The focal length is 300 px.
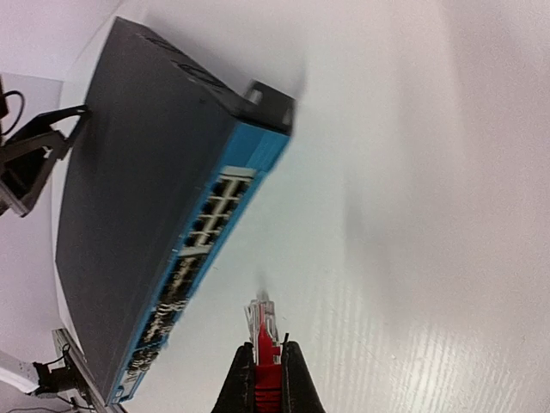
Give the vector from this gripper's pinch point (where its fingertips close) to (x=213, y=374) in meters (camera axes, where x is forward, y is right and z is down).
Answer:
(0.126, -0.046, 0.089)

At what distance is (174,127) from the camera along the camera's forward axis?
17.2 centimetres

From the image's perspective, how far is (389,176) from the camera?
13.4 cm

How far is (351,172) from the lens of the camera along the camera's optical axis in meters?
0.15

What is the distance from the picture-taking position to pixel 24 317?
60.5 cm

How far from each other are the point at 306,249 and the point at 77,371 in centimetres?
72.6

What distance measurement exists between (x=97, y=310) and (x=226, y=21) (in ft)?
1.05

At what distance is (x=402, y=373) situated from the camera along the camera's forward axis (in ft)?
0.41

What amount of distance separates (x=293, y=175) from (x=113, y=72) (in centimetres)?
22.4

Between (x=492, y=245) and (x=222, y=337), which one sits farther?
(x=222, y=337)

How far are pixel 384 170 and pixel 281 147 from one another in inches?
2.37

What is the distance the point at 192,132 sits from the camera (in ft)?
0.52

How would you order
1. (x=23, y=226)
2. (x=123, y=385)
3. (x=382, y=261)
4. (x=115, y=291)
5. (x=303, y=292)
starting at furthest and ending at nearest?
(x=23, y=226), (x=123, y=385), (x=115, y=291), (x=303, y=292), (x=382, y=261)

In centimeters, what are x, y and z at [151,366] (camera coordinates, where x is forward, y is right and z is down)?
(28.9, -13.5, 18.3)

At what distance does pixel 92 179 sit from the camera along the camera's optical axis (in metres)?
0.28

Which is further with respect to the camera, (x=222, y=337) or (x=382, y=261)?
(x=222, y=337)

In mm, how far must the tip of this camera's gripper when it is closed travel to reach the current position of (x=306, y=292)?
74

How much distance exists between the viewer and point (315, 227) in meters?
0.16

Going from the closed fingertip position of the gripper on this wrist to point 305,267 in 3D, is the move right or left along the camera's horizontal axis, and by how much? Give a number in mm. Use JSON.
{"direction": "right", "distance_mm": 21}

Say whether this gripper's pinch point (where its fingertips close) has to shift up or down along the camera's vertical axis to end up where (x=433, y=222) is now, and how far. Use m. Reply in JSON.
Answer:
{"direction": "up", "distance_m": 0.045}

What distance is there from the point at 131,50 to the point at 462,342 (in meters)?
0.32

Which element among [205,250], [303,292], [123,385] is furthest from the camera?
[123,385]

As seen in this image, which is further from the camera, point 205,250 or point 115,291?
point 115,291

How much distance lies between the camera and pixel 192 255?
185 mm

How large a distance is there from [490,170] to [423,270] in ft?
0.18

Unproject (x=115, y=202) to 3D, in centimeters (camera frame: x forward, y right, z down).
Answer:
(23.0, -13.1, -0.4)

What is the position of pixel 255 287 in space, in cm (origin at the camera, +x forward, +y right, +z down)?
(18.7, -0.9, 5.2)
